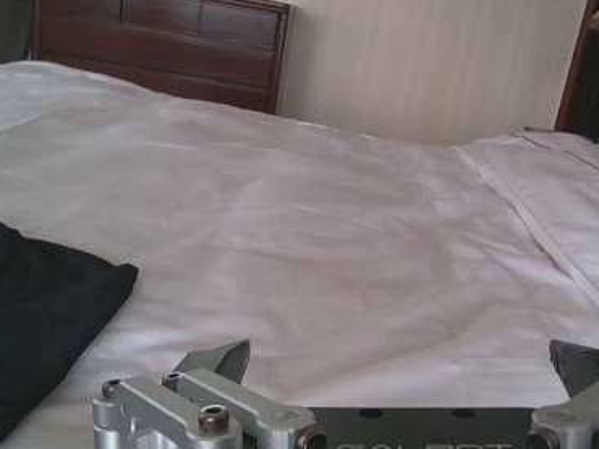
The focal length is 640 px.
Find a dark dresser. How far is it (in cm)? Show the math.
Pixel: (186, 39)
Endpoints: (34, 11), (283, 56)
Size in pixels = √((283 − 34)² + (56 − 11)²) = 253 px
True size ≈ 114.6 cm
Distance from the camera = focal length × true size / size in pixels = 640 × 114.6 / 253 = 289.9 cm
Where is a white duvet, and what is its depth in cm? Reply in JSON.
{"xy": [387, 271], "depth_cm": 74.2}
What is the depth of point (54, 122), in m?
1.066
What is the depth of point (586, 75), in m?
3.468
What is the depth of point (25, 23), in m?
3.154
